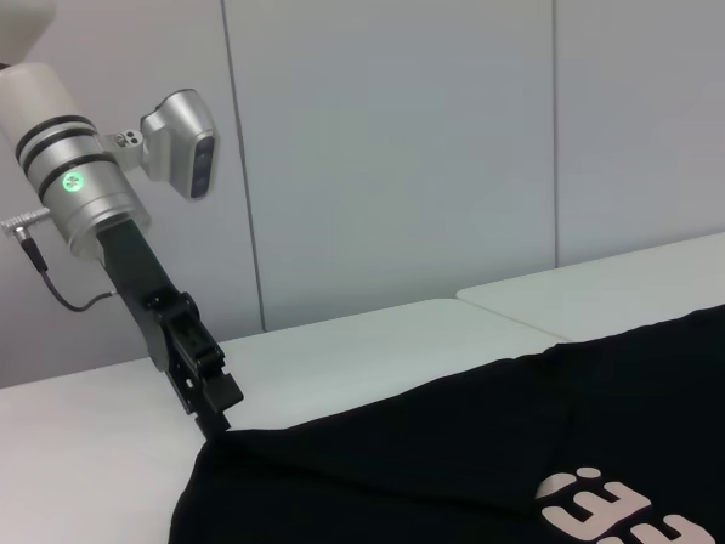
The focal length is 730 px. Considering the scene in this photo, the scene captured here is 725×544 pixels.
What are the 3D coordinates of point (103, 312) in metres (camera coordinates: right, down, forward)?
(-0.271, 0.043, 0.780)

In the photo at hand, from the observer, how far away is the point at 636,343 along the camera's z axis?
0.654 m

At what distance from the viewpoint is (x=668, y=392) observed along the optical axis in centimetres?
54.9

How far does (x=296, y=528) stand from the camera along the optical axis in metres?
0.410

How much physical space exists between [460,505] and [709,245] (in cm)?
73.3

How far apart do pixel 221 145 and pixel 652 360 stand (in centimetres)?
48.0

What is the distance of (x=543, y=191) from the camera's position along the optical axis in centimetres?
94.7

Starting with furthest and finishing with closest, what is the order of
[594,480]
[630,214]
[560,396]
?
[630,214] → [560,396] → [594,480]

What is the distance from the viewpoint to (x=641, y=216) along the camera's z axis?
101.3 centimetres

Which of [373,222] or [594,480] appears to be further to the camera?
[373,222]

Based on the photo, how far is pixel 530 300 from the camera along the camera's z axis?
2.695 feet

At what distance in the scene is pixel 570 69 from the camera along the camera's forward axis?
0.926 m

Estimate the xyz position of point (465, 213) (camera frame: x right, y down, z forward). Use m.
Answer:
(0.128, -0.073, 0.912)

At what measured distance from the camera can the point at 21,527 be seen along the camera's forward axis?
44.8cm

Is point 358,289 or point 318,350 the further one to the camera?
point 358,289

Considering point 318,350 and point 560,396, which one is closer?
point 560,396

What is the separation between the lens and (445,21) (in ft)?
2.803

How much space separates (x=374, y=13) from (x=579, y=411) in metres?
0.508

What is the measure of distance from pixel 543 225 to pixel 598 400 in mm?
444

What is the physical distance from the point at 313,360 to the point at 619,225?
52.3 cm

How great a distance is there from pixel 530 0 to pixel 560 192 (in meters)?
0.240

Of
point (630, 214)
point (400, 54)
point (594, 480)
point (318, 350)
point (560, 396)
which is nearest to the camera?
point (594, 480)

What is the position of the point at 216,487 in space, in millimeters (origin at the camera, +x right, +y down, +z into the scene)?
(-90, 133, 458)
